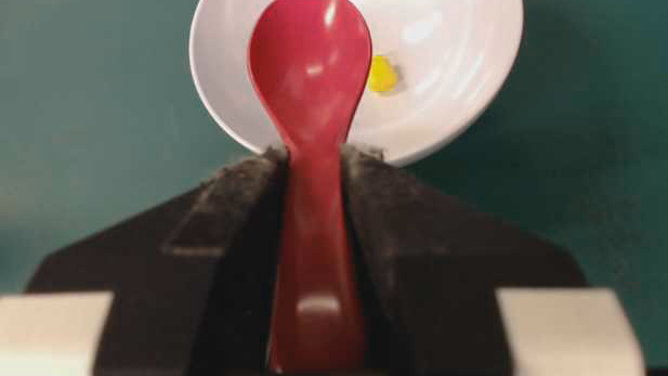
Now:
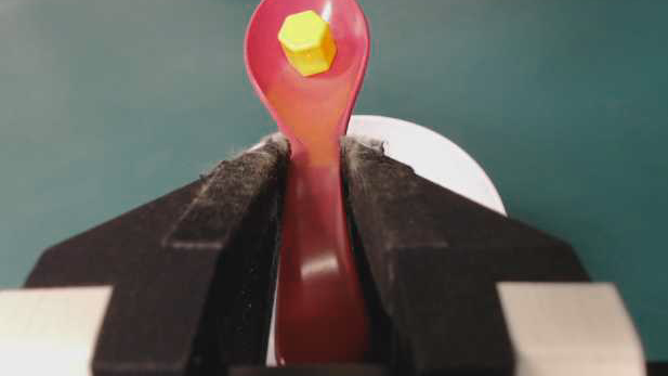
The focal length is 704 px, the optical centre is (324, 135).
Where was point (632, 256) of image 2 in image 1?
[640, 50]
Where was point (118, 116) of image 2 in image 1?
out of view
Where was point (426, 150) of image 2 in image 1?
out of view
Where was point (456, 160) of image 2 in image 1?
out of view
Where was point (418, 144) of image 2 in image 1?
out of view
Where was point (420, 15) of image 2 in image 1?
out of view
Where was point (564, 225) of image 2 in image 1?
[575, 21]
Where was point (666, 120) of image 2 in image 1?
out of view
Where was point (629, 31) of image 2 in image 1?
out of view
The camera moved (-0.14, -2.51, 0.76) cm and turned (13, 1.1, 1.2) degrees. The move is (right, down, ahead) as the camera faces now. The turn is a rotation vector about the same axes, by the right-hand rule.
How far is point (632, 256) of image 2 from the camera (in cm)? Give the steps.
In image 1: (640, 50)
Lens distortion: small
Without the rotation = (640, 50) rotated by (-13, -1.1, -1.2) degrees = (623, 204)
Disparity in y = 204 - 256 = -52 px
Pixels from centre = 204 - 135 = 69 px
Depth = (focal length * move down - pixels from centre * move ahead) / disparity = (704 * (-2.51) - 69 * 0.76) / (-52) = (-1767.04 - 52.44) / (-52) = -1819.48 / (-52) = 35.0 cm
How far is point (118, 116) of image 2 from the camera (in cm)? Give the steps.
In image 1: out of view, so can't triangulate
Depth ≈ 49.8 cm
